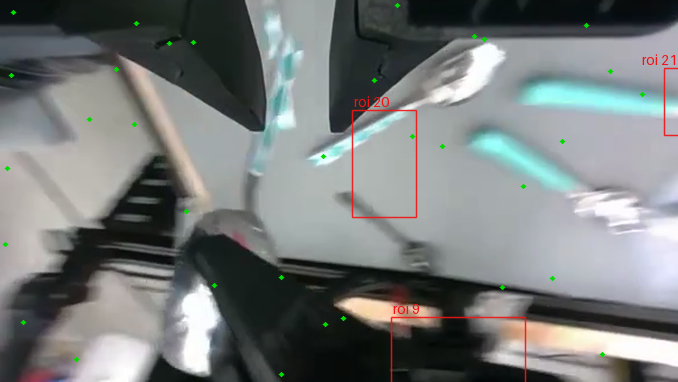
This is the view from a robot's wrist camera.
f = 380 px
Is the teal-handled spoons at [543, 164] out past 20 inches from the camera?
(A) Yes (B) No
(B) No
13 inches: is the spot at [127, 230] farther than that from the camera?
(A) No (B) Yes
(B) Yes
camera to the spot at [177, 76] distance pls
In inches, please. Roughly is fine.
3 inches
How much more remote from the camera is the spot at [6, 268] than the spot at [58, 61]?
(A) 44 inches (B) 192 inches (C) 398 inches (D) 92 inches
(D) 92 inches
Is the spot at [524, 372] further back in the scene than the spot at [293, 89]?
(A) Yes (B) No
(B) No
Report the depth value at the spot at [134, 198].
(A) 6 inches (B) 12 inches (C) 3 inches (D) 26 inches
(D) 26 inches
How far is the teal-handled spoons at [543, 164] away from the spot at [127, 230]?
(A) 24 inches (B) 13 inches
(A) 24 inches
